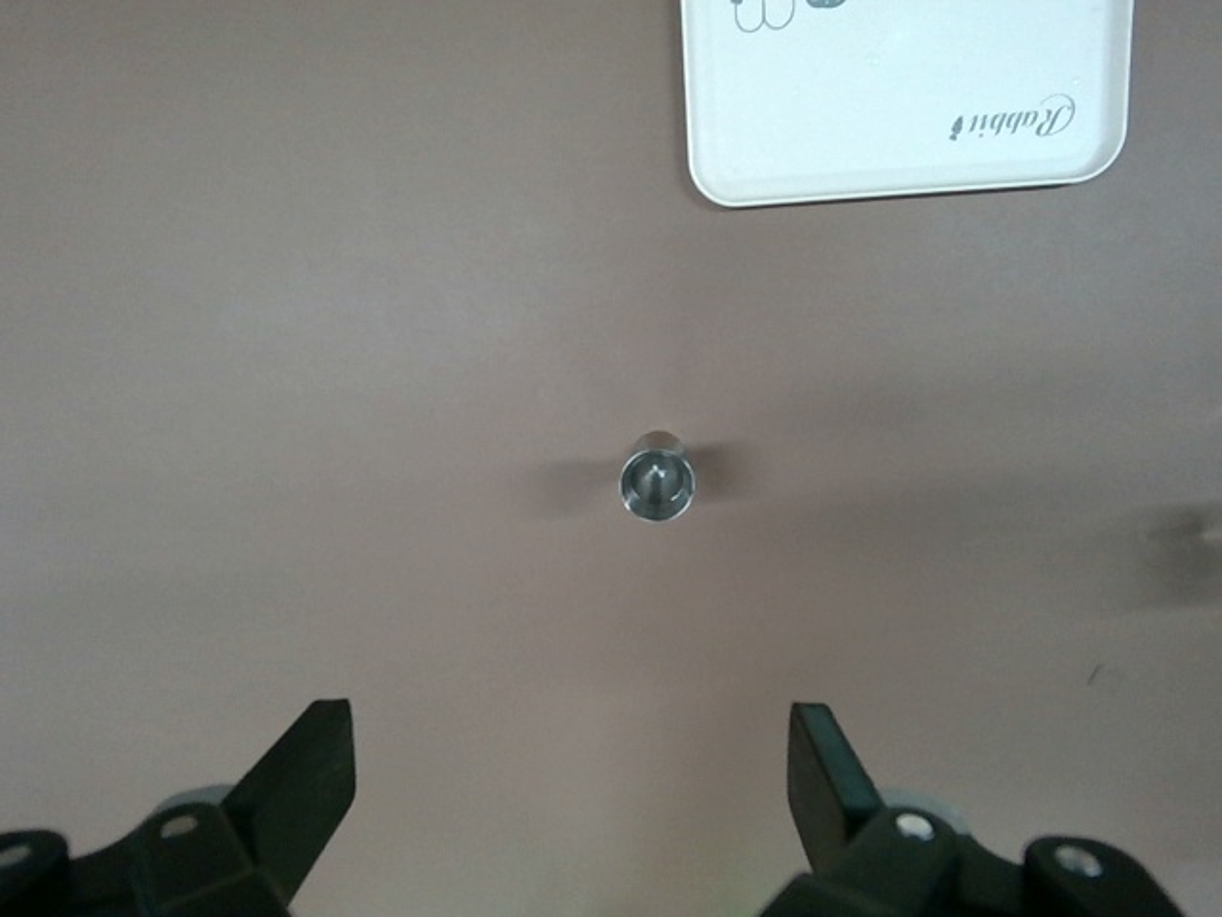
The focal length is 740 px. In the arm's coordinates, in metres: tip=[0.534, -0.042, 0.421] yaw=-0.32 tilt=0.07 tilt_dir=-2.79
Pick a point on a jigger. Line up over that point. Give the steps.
Jigger: at (655, 478)
Where the gripper would land: (626, 501)
Gap right in the image ≈ 0.018 m
Gap up in the image ≈ 0.015 m
Image right, in the arm's axes = (cos(yaw), sin(yaw)) = (cos(-0.32), sin(-0.32)) = (0.949, -0.315)
Image up, in the arm's axes = (-sin(yaw), cos(yaw)) = (0.315, 0.949)
Move = gap right × image right + gap up × image up = 0.018 × (0.949, -0.315) + 0.015 × (0.315, 0.949) = (0.022, 0.009) m
Goal = tip + move = (0.534, -0.042) + (0.022, 0.009) = (0.556, -0.033) m
Distance to move = √(0.022² + 0.009²) = 0.024 m
Already lined up (within 0.02 m)? 0.024 ≥ 0.02, so no
